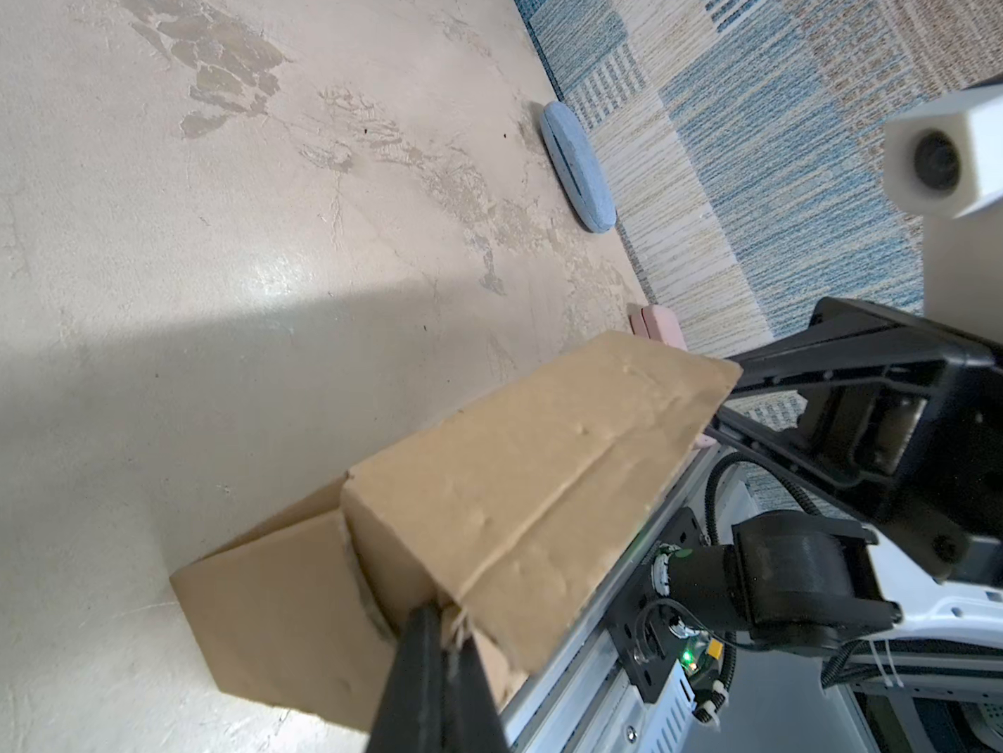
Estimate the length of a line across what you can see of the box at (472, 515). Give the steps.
Physical size ≈ 5.4 cm
Edges: (426, 430), (548, 656)
Apparent size = √((548 - 426)² + (656 - 430)²) = 257 px
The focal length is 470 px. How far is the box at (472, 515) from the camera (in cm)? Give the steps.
Distance from the camera = focal length · physical size / apparent size = 470 · 5.4 / 257 = 9.9 cm
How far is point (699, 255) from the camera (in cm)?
64.0
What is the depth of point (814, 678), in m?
0.580
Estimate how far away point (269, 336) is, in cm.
26.6
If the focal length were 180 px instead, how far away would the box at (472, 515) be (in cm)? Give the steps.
Distance from the camera = focal length · physical size / apparent size = 180 · 5.4 / 257 = 3.8 cm
